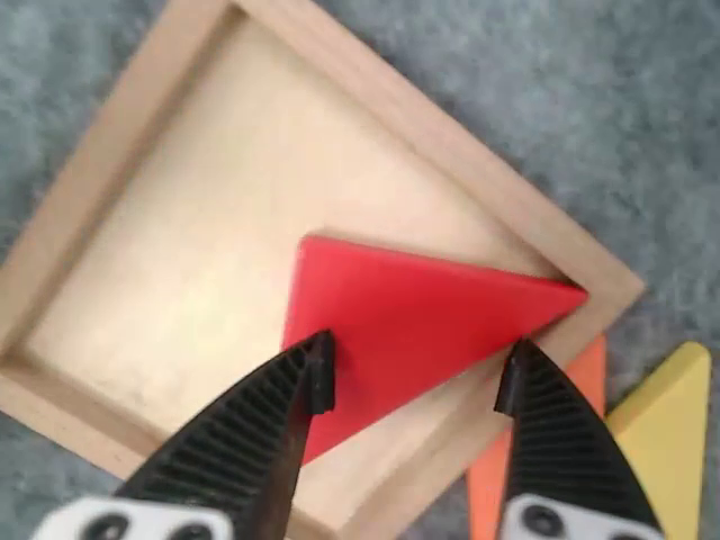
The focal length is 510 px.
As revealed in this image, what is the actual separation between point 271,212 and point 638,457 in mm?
110

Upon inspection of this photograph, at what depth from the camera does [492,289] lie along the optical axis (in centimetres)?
11.3

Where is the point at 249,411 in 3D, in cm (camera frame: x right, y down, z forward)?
(-1.9, 2.7, 9.4)

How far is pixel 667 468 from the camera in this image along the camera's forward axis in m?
0.131

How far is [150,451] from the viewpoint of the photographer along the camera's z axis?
0.445 feet

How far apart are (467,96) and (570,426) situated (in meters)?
0.068

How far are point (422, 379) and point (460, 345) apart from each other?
13 mm

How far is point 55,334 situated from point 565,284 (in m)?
0.124

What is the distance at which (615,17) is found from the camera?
0.340ft

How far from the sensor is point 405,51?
0.106 m

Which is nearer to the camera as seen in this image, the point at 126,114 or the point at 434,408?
the point at 126,114

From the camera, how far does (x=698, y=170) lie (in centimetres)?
11.3

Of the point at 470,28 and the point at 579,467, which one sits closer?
the point at 579,467

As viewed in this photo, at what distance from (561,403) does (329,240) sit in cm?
5.8

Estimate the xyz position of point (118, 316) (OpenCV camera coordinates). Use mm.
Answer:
(-58, 13, 126)

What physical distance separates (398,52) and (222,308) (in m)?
0.072

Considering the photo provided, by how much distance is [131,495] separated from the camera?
7.6 cm

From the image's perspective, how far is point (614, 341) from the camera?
0.126 m

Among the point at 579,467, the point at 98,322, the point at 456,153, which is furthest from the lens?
the point at 98,322

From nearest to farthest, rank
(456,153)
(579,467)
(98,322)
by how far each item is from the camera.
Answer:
(579,467)
(456,153)
(98,322)

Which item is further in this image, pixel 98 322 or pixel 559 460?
pixel 98 322

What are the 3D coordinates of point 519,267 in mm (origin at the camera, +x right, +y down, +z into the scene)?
(39, 1, 121)

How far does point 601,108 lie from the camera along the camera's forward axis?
0.358ft
